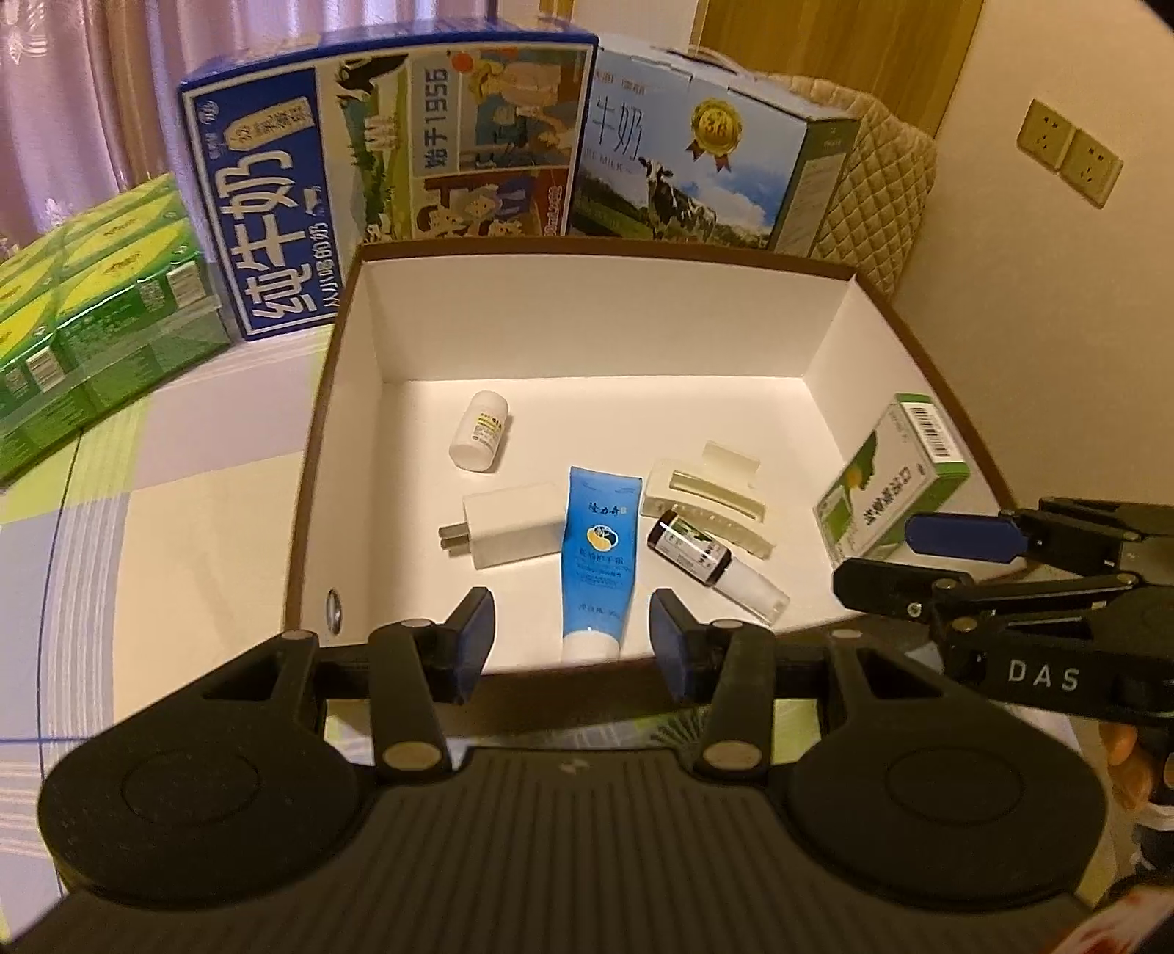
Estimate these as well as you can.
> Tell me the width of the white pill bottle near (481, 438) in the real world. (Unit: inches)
Around 1.2 in.
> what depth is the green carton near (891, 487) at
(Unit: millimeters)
Around 266 mm.
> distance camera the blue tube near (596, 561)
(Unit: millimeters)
Around 300 mm.
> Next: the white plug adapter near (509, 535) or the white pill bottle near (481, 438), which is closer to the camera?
The white plug adapter.
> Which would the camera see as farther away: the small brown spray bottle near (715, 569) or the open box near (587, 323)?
The open box.
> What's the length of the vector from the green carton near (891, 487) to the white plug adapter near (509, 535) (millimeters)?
Around 209 mm.
